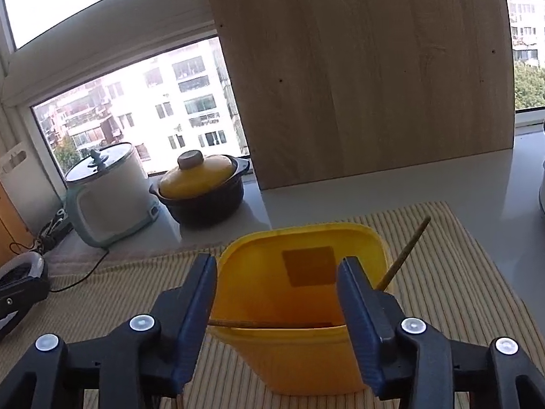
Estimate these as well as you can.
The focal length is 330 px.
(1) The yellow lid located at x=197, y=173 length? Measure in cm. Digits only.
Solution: 14.2
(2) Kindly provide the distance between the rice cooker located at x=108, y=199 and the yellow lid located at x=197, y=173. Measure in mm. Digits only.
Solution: 187
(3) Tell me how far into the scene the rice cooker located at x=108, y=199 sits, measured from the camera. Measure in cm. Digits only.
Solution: 57.3
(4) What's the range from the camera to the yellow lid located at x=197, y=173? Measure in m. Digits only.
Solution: 0.575
